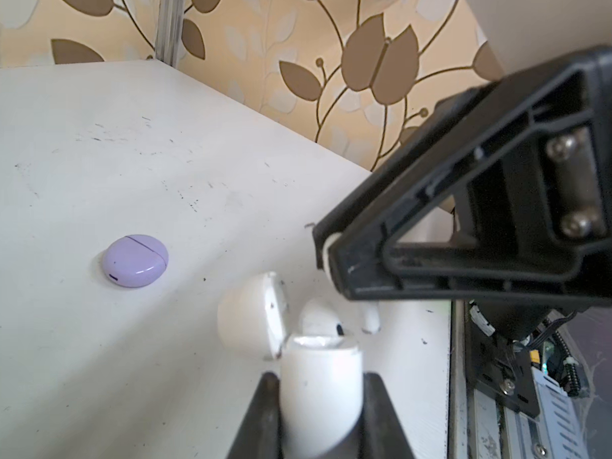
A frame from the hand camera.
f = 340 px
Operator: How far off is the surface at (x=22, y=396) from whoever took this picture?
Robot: around 8.6 inches
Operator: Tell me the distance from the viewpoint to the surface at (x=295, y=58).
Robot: around 26.8 inches
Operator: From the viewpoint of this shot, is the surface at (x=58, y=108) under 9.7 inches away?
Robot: no
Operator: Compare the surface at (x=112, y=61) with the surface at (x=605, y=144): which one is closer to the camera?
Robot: the surface at (x=605, y=144)
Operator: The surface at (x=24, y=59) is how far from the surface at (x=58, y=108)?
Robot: around 6.9 inches
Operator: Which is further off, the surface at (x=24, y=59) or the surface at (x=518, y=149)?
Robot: the surface at (x=24, y=59)
